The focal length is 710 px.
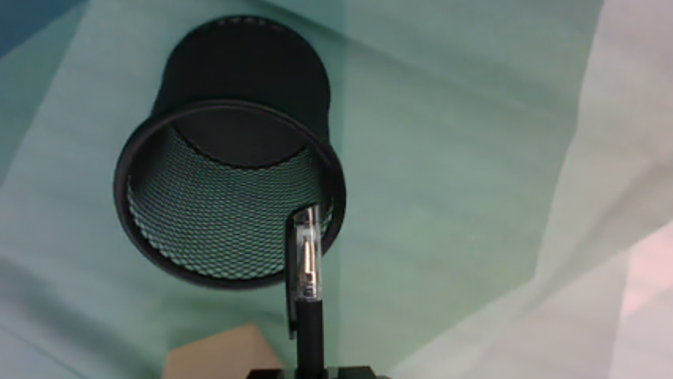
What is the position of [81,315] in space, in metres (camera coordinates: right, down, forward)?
(-0.156, 0.077, 0.432)

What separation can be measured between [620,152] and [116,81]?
0.870ft

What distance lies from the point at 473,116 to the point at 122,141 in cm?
18.2

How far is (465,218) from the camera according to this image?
1.334 ft

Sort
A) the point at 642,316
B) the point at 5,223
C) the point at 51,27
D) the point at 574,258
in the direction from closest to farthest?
the point at 51,27 < the point at 5,223 < the point at 574,258 < the point at 642,316

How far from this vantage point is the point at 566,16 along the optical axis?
344 millimetres

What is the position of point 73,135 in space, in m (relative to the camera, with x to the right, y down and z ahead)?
(-0.136, -0.028, 0.366)

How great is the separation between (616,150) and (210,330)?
259 millimetres

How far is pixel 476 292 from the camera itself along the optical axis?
1.435 ft

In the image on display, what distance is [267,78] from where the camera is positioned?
28.3cm

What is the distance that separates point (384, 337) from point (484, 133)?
0.503ft

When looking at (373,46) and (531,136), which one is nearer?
(373,46)

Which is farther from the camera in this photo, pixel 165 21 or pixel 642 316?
pixel 642 316

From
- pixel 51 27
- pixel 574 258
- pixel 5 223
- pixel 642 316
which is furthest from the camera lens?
pixel 642 316

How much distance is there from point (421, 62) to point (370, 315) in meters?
0.169

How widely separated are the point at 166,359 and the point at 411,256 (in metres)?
0.168

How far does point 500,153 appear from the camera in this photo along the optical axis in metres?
0.384

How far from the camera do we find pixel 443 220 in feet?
1.334

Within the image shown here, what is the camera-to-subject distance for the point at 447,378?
1.569ft

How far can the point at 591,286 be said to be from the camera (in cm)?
43.9

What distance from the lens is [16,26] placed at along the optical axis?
334mm

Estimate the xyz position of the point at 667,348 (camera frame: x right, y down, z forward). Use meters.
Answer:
(0.215, 0.103, 0.472)

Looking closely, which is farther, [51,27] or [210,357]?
[210,357]
